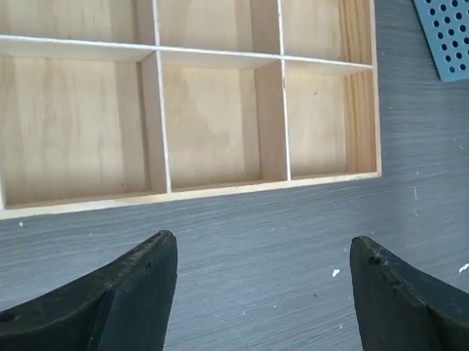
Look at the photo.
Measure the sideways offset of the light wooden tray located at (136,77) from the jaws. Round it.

left by 0.11 m

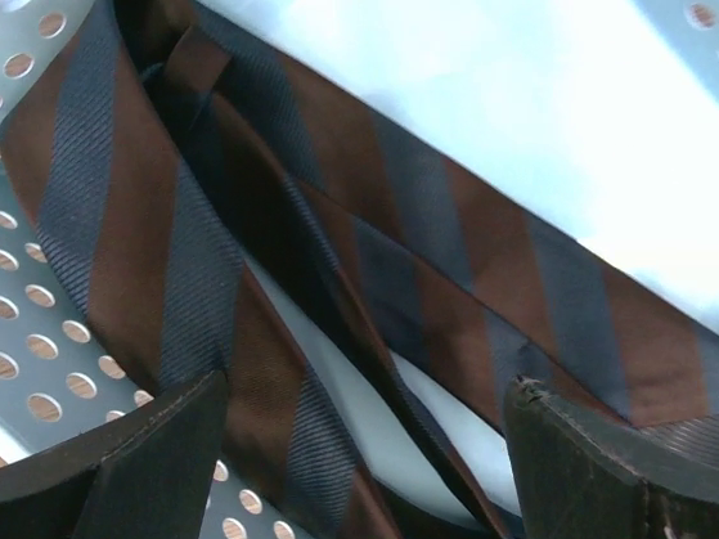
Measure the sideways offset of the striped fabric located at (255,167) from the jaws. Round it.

left by 0.03 m

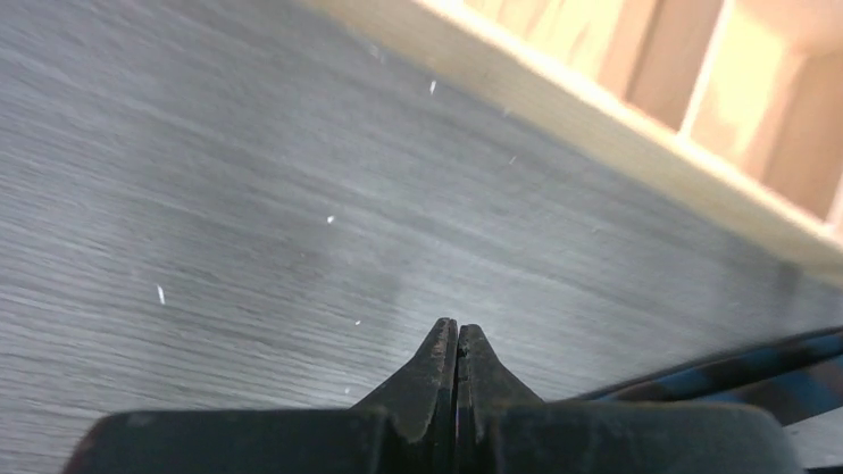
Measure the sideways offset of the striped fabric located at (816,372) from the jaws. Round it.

right by 0.23 m

